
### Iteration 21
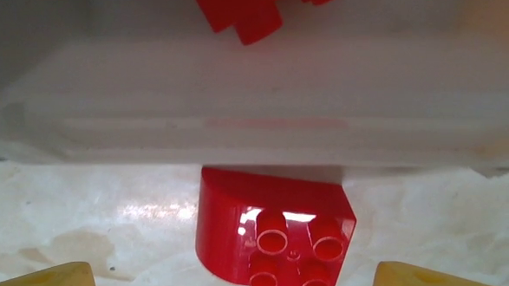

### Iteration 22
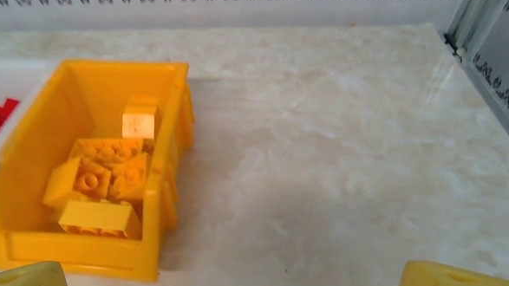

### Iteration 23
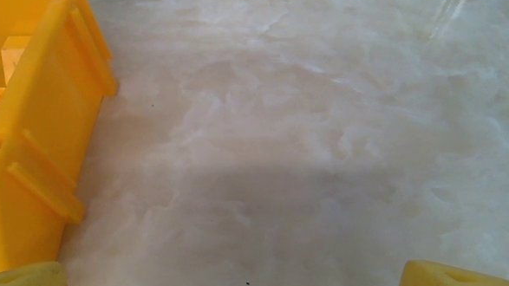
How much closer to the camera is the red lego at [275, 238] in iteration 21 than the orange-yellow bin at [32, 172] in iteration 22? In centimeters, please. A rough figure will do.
17 cm
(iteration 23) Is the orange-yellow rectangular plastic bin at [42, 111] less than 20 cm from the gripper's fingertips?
yes
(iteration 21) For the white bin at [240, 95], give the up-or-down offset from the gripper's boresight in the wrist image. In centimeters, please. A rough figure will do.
4 cm up
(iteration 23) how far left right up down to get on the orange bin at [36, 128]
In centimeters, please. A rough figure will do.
8 cm to the left / 2 cm up
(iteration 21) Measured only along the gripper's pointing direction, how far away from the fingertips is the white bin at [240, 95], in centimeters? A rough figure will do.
~3 cm
